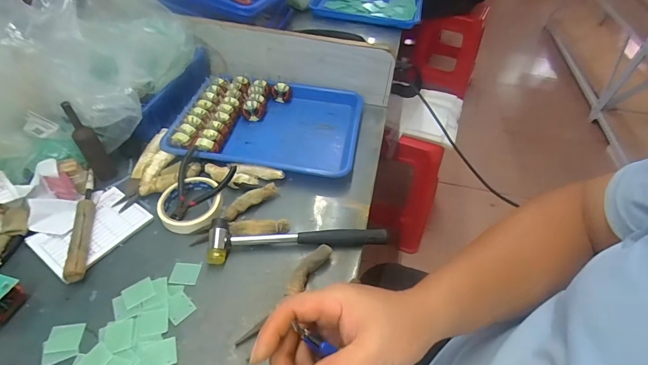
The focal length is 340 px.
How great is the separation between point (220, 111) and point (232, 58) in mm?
182

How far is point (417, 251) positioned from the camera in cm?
136.8

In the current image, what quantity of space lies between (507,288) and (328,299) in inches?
7.18

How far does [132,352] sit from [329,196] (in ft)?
1.122

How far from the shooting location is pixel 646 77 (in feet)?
6.132

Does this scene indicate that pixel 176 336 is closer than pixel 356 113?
Yes

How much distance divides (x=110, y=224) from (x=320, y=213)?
307mm

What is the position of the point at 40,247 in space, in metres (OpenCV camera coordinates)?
(-0.386, 0.088, 0.467)

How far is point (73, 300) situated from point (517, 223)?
52.7 cm

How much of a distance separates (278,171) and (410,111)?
2.265ft

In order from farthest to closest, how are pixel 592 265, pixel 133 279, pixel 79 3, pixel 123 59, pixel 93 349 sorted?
pixel 79 3, pixel 123 59, pixel 133 279, pixel 93 349, pixel 592 265

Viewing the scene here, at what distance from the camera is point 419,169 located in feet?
3.712

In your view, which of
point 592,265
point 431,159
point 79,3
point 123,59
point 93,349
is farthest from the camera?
point 431,159

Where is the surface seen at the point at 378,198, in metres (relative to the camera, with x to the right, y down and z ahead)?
(0.193, 0.055, 1.214)

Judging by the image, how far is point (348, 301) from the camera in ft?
0.906

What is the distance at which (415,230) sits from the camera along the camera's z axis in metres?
1.312

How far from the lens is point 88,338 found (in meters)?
0.398

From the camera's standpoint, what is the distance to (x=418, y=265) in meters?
1.359

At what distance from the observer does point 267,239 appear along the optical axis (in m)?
0.476

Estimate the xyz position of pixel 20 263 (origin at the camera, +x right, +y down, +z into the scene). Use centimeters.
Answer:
(-40.6, 10.8, 45.9)

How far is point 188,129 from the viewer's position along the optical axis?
0.596 metres

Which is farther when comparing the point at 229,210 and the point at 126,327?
the point at 229,210

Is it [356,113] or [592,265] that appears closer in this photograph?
[592,265]
